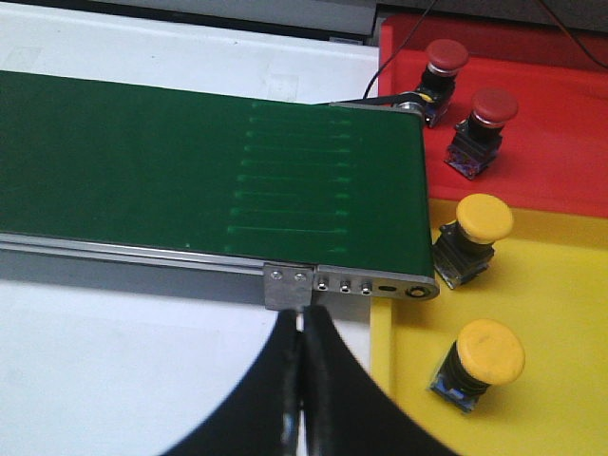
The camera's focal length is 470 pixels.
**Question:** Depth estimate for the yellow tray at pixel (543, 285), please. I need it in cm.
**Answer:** 37.5 cm

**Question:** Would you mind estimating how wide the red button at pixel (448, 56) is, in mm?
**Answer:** 35 mm

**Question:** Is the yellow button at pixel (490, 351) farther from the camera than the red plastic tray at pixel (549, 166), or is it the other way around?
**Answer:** the red plastic tray

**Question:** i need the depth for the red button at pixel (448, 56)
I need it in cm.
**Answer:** 41.8 cm

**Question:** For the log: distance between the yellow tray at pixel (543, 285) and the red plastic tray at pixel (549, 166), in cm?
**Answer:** 13.2 cm

